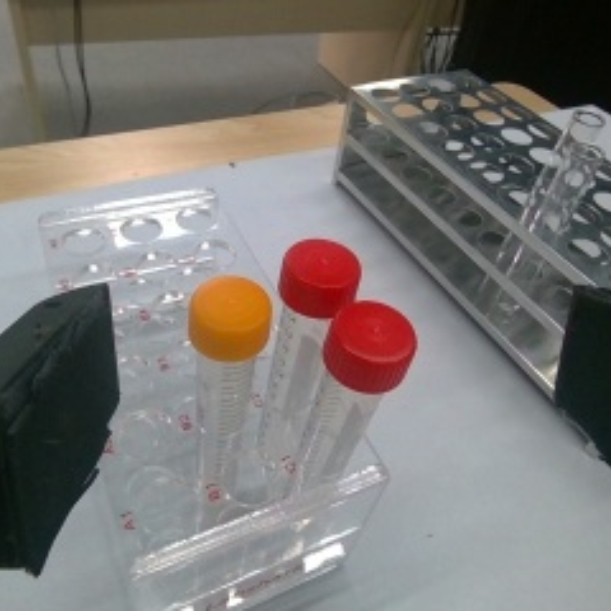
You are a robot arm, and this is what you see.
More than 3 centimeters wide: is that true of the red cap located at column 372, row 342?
Nope.
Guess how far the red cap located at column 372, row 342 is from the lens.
About 12.6 centimeters.
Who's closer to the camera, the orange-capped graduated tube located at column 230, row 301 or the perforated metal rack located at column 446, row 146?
The orange-capped graduated tube.
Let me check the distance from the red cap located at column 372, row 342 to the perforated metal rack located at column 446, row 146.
I get 22.3 centimeters.
